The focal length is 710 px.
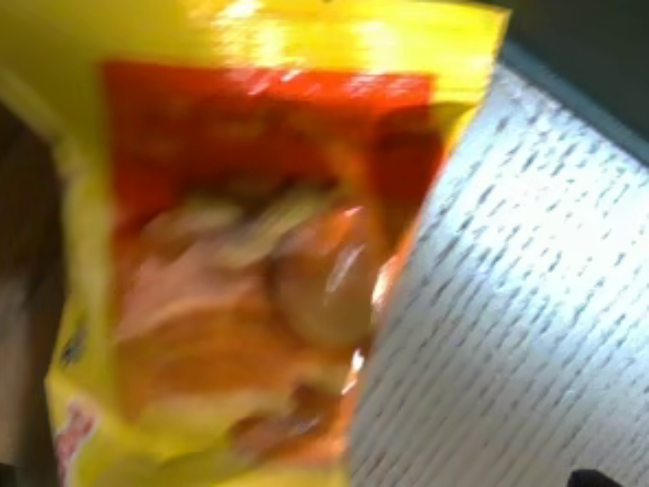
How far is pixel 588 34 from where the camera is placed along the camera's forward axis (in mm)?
92

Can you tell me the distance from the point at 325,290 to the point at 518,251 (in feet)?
0.187

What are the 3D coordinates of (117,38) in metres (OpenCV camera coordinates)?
(-0.024, -0.024, 0.083)

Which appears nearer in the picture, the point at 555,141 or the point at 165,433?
the point at 165,433

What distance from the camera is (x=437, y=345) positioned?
5.33 inches

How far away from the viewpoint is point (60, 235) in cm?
11.0

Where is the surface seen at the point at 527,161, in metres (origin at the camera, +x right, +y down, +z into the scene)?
(0.035, -0.014, 0.125)

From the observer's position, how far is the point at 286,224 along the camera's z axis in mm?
85

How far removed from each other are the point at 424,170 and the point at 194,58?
0.106 ft

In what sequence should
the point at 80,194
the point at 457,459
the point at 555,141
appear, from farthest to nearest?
the point at 457,459
the point at 555,141
the point at 80,194

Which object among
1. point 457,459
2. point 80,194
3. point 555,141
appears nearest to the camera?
point 80,194

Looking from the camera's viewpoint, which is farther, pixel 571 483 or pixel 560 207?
pixel 560 207

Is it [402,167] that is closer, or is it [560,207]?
[402,167]

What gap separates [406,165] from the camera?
0.304ft

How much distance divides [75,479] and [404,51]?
0.245 feet

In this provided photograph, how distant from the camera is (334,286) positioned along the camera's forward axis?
0.286 feet

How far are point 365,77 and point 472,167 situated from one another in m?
0.037

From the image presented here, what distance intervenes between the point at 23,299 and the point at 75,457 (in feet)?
0.093

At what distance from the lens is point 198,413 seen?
9.3 centimetres

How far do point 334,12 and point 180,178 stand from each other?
28 mm

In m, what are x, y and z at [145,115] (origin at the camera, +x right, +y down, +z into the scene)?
(-0.021, -0.015, 0.084)

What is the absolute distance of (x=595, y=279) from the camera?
0.139m

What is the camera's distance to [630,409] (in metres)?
0.154
